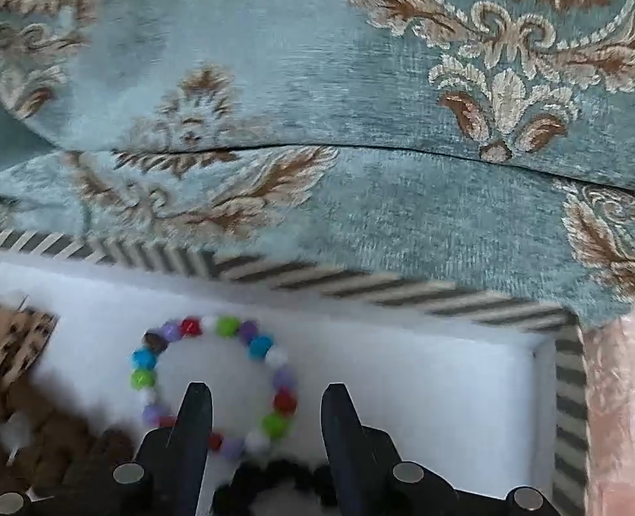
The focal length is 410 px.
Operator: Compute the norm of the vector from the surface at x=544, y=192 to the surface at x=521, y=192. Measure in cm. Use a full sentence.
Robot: The surface at x=521, y=192 lies at a distance from the surface at x=544, y=192 of about 1.6 cm.
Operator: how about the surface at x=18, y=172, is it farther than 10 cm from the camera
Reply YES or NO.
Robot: YES
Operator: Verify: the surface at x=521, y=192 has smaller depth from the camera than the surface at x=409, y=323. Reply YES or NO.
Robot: NO
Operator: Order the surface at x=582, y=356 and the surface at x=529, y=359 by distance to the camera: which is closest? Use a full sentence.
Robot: Checking the surface at x=582, y=356 against the surface at x=529, y=359, the one with less depth is the surface at x=582, y=356.
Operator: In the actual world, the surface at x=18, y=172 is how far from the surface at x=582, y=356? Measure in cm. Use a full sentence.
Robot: Between the surface at x=18, y=172 and the surface at x=582, y=356, the distance is 35.8 cm.
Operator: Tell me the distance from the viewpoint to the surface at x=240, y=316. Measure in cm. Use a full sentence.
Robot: Looking through the camera, the surface at x=240, y=316 is about 17.3 cm away.
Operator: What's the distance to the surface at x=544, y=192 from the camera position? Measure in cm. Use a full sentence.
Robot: Relative to the camera, the surface at x=544, y=192 sits at a depth of 19.7 cm.
